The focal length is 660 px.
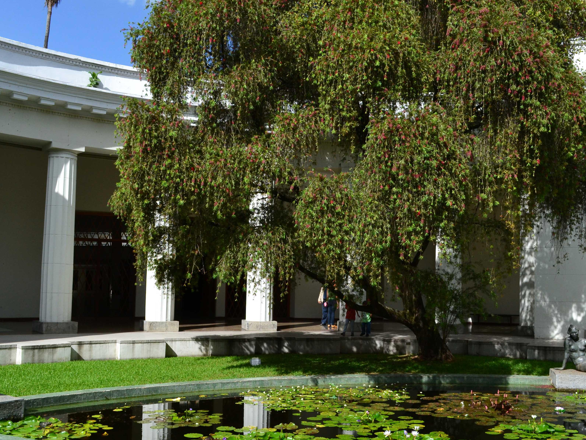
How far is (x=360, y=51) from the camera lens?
1142 cm

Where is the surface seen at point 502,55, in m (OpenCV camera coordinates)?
(3.63, -2.84, 11.29)

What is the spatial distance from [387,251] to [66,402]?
5.95m

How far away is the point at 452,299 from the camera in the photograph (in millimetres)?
14646

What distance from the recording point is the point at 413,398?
1172 centimetres

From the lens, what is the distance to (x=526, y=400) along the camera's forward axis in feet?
37.1

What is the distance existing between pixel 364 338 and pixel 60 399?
1057cm

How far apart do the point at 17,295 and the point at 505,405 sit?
2204cm

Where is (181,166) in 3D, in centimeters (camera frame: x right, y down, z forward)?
(-208, -100, 1255)

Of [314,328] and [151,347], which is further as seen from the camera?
[314,328]

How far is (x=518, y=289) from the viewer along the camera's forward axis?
2840 cm

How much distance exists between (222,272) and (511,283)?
19.3m

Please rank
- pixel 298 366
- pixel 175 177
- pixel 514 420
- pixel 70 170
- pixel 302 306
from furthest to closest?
pixel 302 306, pixel 70 170, pixel 298 366, pixel 175 177, pixel 514 420

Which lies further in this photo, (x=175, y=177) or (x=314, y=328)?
(x=314, y=328)

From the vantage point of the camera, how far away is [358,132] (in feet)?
43.1

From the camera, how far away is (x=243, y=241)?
42.2 feet

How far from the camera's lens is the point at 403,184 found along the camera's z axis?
10945 mm

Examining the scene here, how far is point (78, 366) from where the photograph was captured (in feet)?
51.2

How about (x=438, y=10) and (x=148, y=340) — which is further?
(x=148, y=340)

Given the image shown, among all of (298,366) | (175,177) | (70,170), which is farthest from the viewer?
(70,170)

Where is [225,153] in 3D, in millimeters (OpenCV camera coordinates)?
(-1248, -1236, 12345)

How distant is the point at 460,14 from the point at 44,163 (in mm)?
20459

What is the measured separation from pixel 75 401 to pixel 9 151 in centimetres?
1870
